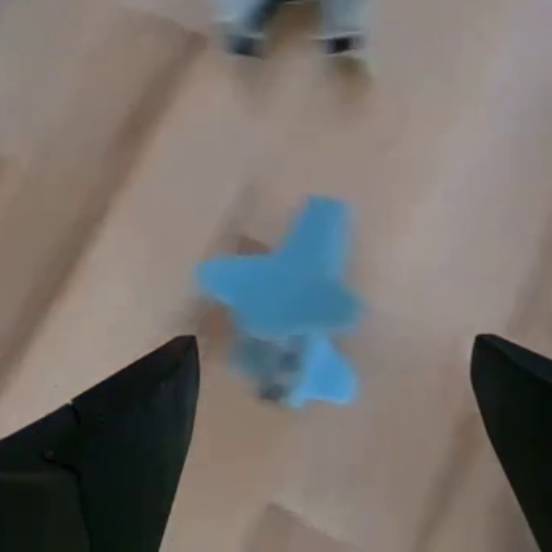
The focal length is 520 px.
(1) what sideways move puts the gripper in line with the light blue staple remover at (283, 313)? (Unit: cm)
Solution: 1.3 cm left
